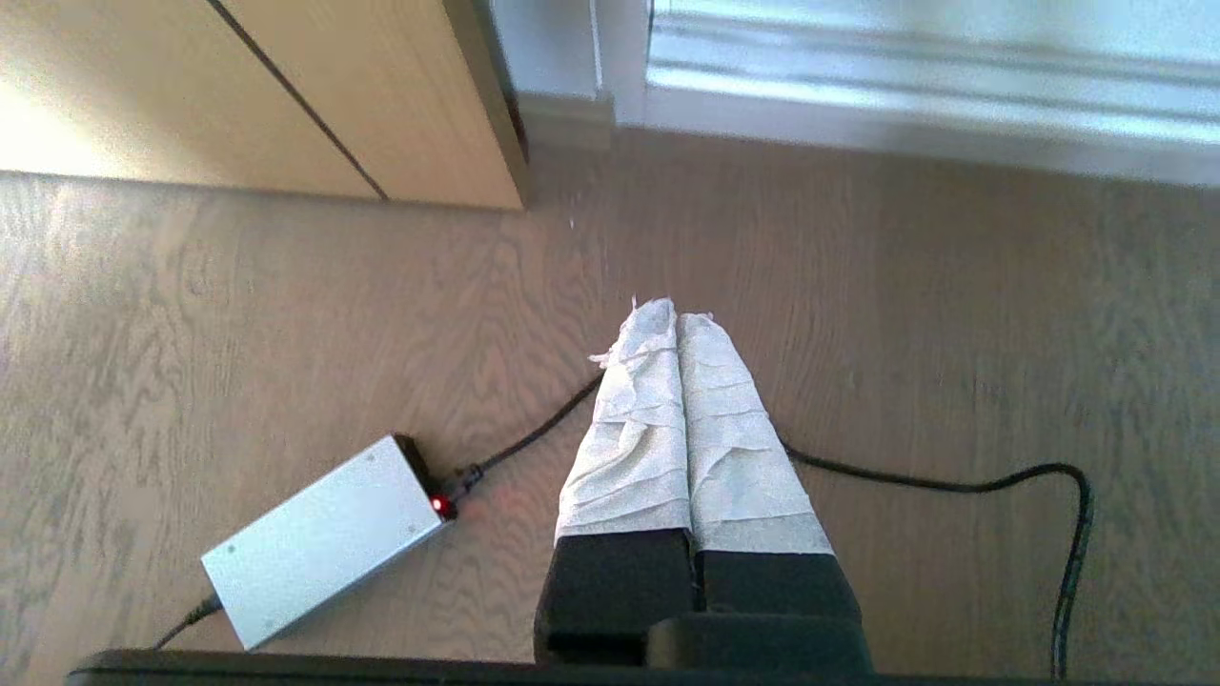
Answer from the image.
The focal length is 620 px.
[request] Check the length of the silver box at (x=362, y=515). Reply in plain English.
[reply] close to 21.7 centimetres
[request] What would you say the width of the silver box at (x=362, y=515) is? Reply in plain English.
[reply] I'd estimate 10.3 centimetres.
